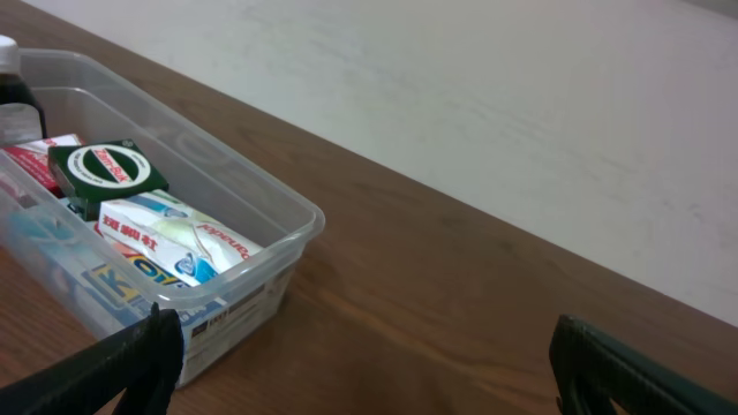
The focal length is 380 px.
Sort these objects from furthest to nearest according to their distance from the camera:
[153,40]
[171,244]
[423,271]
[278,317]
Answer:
[153,40], [423,271], [278,317], [171,244]

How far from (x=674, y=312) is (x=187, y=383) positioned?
2.134ft

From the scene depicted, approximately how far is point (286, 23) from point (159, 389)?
2.030 ft

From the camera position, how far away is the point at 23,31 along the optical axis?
0.62m

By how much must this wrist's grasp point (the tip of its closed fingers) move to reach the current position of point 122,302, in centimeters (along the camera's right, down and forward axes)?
(-13.6, 1.9, 11.3)

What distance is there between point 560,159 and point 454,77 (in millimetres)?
200

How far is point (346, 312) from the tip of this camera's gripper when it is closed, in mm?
250

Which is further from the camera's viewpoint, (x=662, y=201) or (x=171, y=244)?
(x=662, y=201)

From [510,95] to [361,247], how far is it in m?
0.32

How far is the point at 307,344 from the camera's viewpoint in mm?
296

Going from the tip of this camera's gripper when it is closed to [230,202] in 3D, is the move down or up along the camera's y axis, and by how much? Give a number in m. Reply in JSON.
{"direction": "up", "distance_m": 0.038}

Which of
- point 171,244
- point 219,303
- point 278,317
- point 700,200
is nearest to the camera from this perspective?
point 219,303

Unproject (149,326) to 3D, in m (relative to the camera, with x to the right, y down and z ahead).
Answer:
(-0.045, 0.025, 0.077)

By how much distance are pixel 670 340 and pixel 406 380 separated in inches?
16.13

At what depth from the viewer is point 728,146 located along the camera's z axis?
0.49 m

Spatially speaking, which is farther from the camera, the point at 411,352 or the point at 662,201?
the point at 662,201

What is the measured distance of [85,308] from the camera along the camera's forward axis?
0.777 ft

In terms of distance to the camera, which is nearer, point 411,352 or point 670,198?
point 411,352

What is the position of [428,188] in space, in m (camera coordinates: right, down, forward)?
(0.105, -0.029, 0.625)

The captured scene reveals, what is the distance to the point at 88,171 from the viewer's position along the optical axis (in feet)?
0.94

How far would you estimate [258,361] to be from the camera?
0.27 metres

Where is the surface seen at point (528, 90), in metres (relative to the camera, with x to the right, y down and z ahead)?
(0.233, -0.165, 0.532)

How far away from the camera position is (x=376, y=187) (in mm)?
567

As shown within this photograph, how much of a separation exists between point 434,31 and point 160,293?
19.89 inches

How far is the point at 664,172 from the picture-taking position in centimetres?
52.1

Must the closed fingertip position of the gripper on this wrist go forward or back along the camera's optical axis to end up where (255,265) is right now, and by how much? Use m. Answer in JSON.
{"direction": "forward", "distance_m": 0.126}

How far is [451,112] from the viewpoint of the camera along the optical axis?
0.57m
